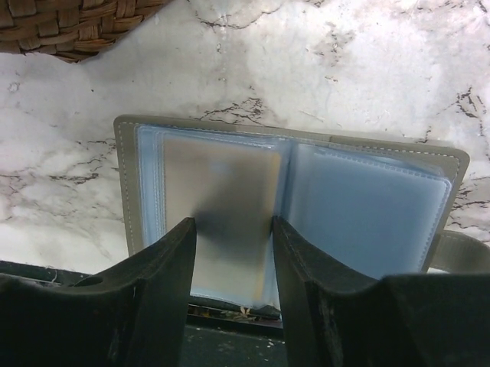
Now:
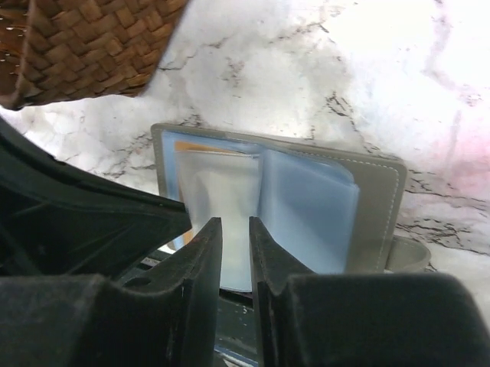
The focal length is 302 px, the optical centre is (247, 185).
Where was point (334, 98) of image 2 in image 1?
[467, 95]
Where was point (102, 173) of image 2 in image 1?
[47, 177]
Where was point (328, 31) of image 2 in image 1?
[486, 11]
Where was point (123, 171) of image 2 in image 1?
[95, 174]
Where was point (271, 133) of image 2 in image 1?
[370, 131]
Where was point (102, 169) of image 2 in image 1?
[48, 170]
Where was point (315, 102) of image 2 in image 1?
[442, 98]
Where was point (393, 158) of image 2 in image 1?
out of view
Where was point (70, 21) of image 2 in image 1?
out of view
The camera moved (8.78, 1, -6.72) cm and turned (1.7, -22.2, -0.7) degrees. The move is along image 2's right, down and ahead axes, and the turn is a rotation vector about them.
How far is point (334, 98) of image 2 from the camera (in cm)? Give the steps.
Same point in image 1: (467, 95)
Lens distortion: small
With the camera's turn undone = (467, 95) rotated by (-1.7, 22.2, 0.7) degrees = (732, 65)
Shift in x = 732 - 334 = 398 px
Pixels from centre = 732 - 247 = 485 px
Depth = (focal length · move right - pixels from centre · move ahead) / shift = (302 · 8.78 - 485 · (-6.72)) / 398 = (2651.56 - (-3259.2)) / 398 = 5910.76 / 398 = 14.9 cm
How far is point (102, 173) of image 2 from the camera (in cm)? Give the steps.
Same point in image 1: (47, 177)
Lens distortion: small
With the camera's turn undone = (47, 177) rotated by (-1.7, 22.2, 0.7) degrees = (187, 185)
Shift in x = 187 - 102 = 85 px
Pixels from centre = 187 - 247 = -60 px
Depth = (focal length · move right - pixels from centre · move ahead) / shift = (302 · 8.78 - (-60) · (-6.72)) / 85 = (2651.56 - 403.2) / 85 = 2248.36 / 85 = 26.5 cm
